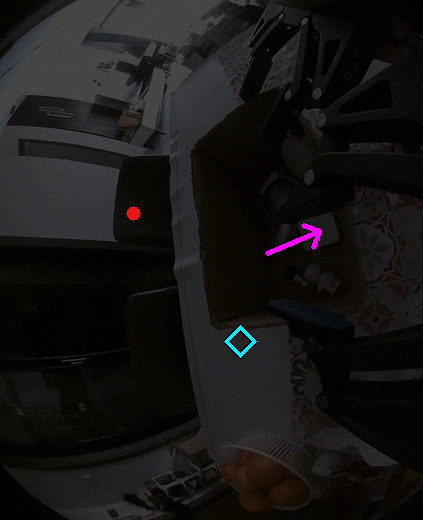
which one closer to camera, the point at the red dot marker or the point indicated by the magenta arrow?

The point indicated by the magenta arrow.

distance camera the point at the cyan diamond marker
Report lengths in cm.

~36.5 centimeters.

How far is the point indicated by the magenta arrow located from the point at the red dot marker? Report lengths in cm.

~62.7 centimeters.

